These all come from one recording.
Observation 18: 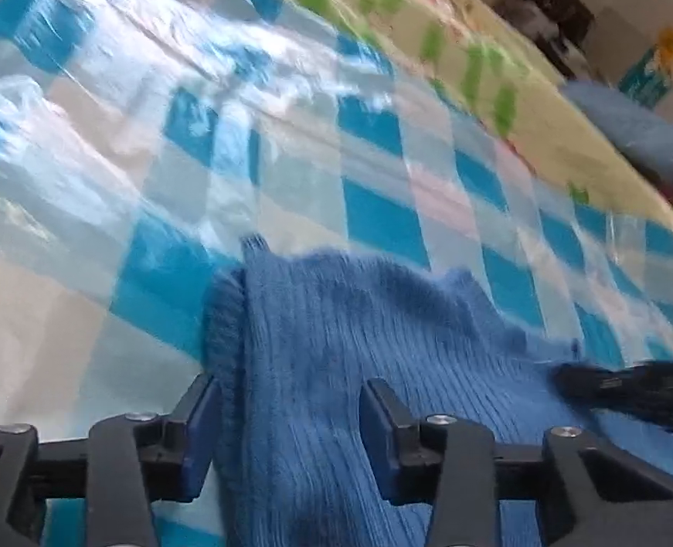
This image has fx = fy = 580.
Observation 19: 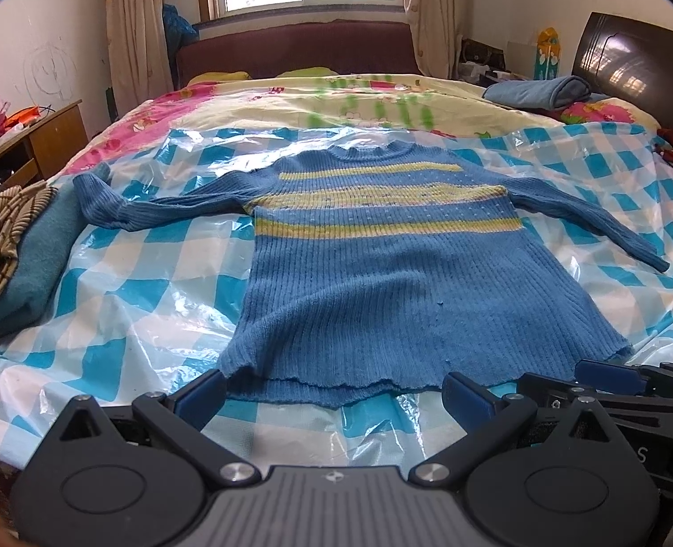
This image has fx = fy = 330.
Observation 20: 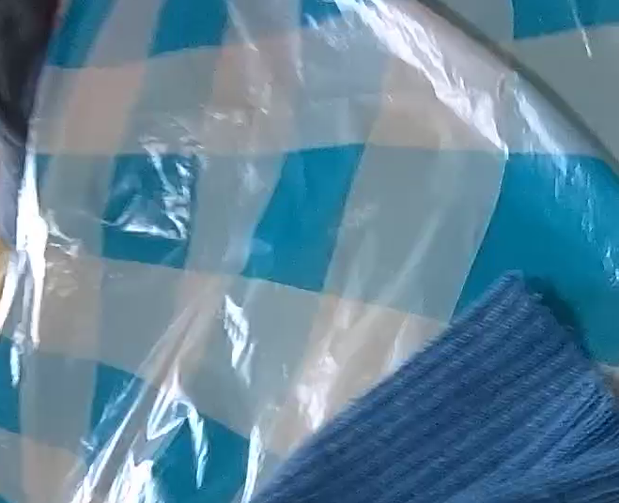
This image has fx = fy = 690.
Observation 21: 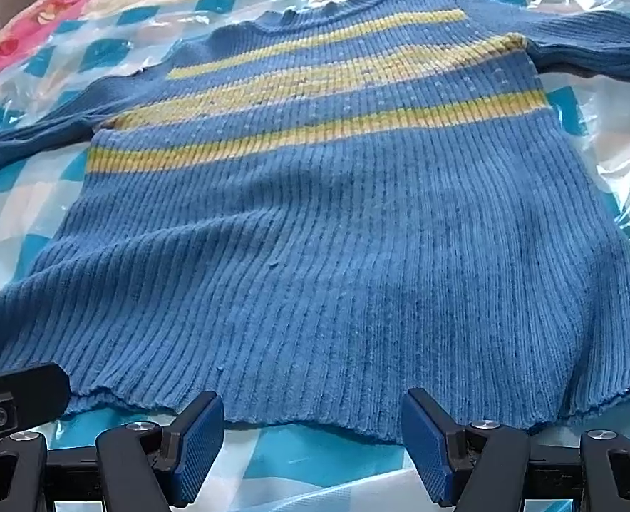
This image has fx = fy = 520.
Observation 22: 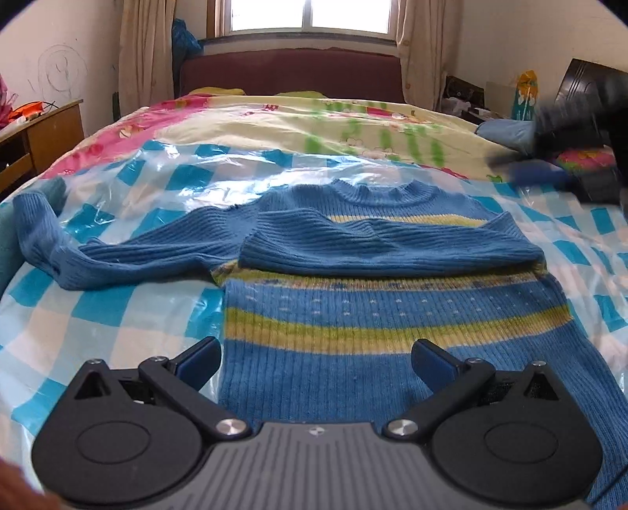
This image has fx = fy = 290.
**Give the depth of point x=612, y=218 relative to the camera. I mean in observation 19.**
379 mm.

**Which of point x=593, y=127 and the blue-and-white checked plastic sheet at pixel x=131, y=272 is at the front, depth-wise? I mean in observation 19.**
The blue-and-white checked plastic sheet at pixel x=131, y=272.

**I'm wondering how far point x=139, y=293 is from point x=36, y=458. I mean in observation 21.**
188 mm.

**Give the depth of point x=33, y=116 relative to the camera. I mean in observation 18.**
192 mm.

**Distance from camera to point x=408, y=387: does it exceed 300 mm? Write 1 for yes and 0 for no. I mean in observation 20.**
0

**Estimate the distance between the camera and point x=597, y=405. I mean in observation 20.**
120 mm.

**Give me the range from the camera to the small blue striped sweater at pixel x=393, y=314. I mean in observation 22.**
206 mm.

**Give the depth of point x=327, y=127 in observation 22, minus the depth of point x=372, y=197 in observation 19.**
155 mm.

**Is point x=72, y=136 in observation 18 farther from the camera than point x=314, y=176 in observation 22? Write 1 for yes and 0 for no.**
0

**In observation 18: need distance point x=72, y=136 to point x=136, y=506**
171 mm.

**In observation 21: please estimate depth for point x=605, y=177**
246 mm.

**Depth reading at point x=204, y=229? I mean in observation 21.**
270 mm.

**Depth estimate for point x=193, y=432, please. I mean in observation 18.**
110 mm.

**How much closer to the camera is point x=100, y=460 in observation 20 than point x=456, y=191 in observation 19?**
123 mm.

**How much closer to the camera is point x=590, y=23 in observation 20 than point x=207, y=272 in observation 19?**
120 mm.

